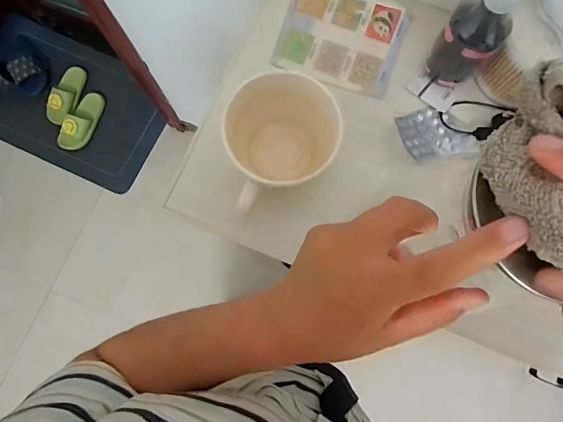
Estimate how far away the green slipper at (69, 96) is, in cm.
146.3
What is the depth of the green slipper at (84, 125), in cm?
144.1
